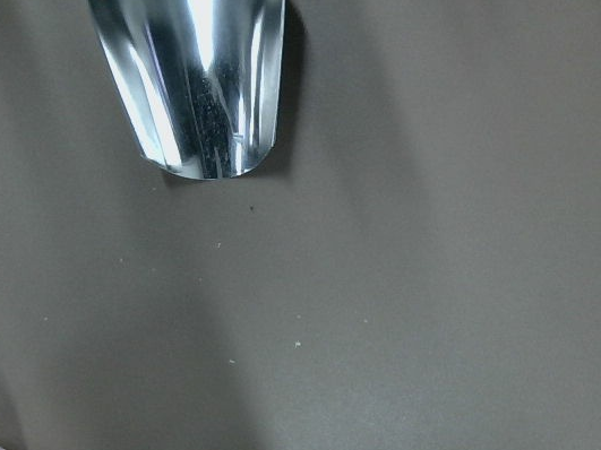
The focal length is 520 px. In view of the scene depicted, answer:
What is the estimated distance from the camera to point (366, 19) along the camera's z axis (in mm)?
289

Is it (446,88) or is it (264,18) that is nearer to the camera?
(264,18)

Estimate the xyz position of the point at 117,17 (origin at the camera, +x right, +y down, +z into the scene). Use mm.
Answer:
(-92, -105, 263)

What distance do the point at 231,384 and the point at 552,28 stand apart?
0.266 m

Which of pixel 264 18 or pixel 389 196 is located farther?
pixel 389 196

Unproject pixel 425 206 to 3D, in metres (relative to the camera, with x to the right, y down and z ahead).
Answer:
(0.069, -0.010, 0.291)

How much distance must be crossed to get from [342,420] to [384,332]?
0.178ft

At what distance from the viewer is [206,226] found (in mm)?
292

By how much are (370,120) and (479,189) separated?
0.233ft

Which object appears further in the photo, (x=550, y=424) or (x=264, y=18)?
(x=550, y=424)

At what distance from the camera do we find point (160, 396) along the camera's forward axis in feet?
0.964

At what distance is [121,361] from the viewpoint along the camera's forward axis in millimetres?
294

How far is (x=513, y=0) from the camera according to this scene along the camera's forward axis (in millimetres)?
289

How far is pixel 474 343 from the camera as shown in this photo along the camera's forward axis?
291 millimetres

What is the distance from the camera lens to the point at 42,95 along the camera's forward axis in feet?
0.960

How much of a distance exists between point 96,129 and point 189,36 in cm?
7.6

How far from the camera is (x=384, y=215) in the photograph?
29.1cm

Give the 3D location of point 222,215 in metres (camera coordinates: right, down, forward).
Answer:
(-0.044, -0.005, 0.292)

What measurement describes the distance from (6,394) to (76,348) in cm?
4.9

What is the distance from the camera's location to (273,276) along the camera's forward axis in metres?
0.292

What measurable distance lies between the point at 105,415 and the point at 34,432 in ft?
0.140
